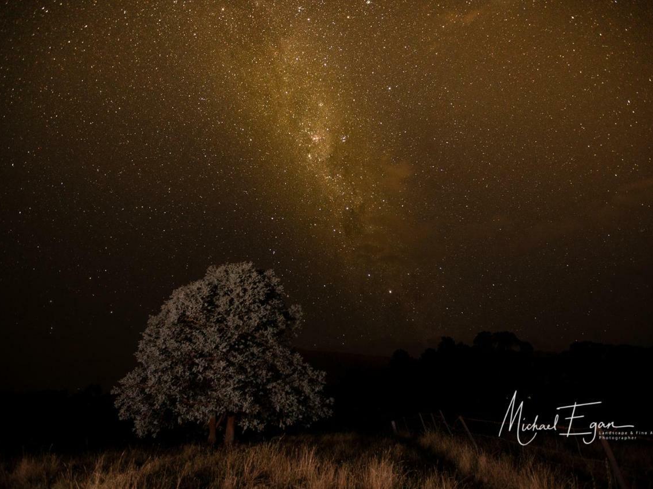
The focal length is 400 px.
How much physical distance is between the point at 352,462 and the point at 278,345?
265 inches

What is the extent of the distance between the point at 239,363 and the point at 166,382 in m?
2.65

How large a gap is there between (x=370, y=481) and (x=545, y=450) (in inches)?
313

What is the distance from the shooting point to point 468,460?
33.4ft

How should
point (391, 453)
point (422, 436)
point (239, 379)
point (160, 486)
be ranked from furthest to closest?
point (422, 436) → point (239, 379) → point (391, 453) → point (160, 486)

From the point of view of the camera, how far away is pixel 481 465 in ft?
30.7

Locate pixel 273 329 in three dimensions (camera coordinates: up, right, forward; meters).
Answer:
(-3.40, -2.08, 15.51)

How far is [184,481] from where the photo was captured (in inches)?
272

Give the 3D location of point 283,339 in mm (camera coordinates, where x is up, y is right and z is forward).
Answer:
(-3996, -1791, 16387)

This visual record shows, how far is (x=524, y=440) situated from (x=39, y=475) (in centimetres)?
1408

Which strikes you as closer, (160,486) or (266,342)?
(160,486)

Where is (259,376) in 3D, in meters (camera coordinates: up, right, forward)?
(-4.92, -2.45, 14.54)

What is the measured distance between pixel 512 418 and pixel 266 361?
853 centimetres

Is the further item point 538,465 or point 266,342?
point 266,342

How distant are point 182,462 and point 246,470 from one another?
2718mm

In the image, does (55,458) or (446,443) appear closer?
(55,458)

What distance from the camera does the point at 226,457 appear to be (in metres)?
9.49

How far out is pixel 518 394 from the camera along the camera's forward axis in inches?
1768

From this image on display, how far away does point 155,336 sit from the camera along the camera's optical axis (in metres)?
15.3

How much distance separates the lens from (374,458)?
26.7 ft

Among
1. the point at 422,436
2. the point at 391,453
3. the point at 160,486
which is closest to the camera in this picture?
the point at 160,486

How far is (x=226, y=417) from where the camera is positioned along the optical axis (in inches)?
677

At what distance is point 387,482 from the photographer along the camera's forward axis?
260 inches
